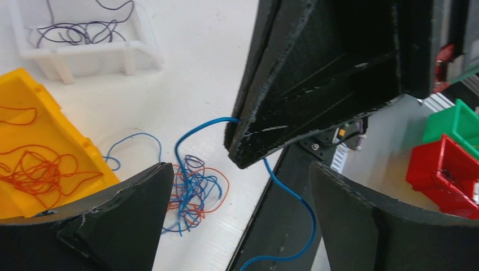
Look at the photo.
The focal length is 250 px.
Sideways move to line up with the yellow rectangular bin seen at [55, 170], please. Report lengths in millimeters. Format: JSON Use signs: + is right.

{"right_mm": -255}

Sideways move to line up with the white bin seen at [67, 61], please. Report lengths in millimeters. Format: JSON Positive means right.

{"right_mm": -241}

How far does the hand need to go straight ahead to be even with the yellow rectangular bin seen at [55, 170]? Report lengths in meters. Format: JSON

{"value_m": 0.095}

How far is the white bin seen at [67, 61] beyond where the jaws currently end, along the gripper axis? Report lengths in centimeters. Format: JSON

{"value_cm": 21.1}

